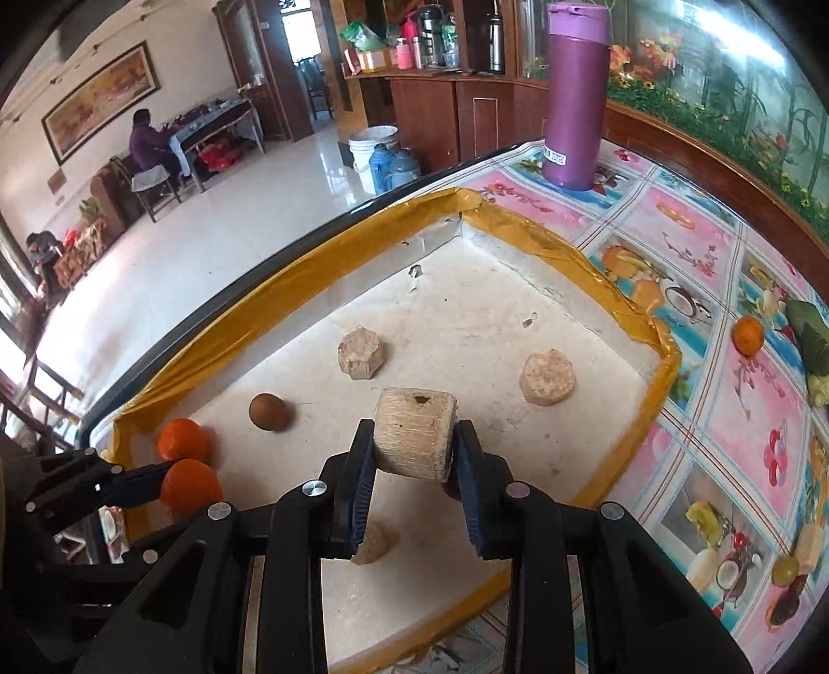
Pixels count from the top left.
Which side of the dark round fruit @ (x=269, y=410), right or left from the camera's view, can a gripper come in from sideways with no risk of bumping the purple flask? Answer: left
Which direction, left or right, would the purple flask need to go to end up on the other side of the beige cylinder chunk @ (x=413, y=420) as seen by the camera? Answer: left
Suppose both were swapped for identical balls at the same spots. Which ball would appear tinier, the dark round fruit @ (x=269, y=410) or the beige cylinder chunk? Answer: the dark round fruit
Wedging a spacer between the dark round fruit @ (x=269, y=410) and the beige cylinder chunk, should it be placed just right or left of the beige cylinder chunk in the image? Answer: left
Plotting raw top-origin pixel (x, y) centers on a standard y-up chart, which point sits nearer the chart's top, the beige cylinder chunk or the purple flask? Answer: the beige cylinder chunk
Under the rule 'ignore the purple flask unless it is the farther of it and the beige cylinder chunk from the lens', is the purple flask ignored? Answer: no
